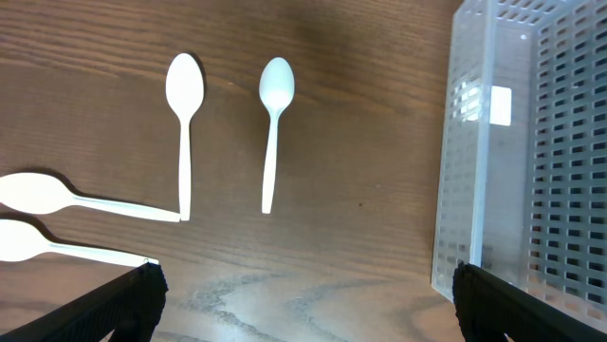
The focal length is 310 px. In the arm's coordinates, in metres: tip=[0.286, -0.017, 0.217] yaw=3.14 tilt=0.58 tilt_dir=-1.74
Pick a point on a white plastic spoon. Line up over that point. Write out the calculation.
White plastic spoon: at (24, 243)
Where the gripper would land: (281, 230)
Gap right in the image ≈ -0.244 m
Gap up in the image ≈ -0.013 m
Image right, in the arm's axes = (cos(yaw), sin(yaw)) = (cos(3.14), sin(3.14)) = (-1.000, 0.002)
Image up, in the arm's axes = (-sin(yaw), cos(yaw)) = (-0.002, -1.000)
Move = gap right × image right + gap up × image up = -0.244 × (-1.000, 0.002) + (-0.013) × (-0.002, -1.000) = (0.244, 0.013) m
Target = tip + move = (0.286, -0.017) + (0.244, 0.013) = (0.530, -0.004) m
Distance to move = √(0.244² + 0.013²) = 0.244 m
Lined up before moving (within 0.02 m)? 0.244 ≥ 0.02, so no
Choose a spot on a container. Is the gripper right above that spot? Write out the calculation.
Container: at (522, 212)
Where the gripper would land: (281, 230)
Gap right in the image ≈ 0.272 m
Gap up in the image ≈ 0.019 m
Image right, in the arm's axes = (cos(yaw), sin(yaw)) = (cos(3.14), sin(3.14)) = (-1.000, 0.002)
Image up, in the arm's axes = (-sin(yaw), cos(yaw)) = (-0.002, -1.000)
Move = gap right × image right + gap up × image up = 0.272 × (-1.000, 0.002) + 0.019 × (-0.002, -1.000) = (-0.272, -0.018) m
Target = tip + move = (0.286, -0.017) + (-0.272, -0.018) = (0.014, -0.035) m
Distance to move = √((-0.272)² + (-0.018)²) = 0.273 m
Lined up (within 0.02 m)? 0.273 ≥ 0.02, so no
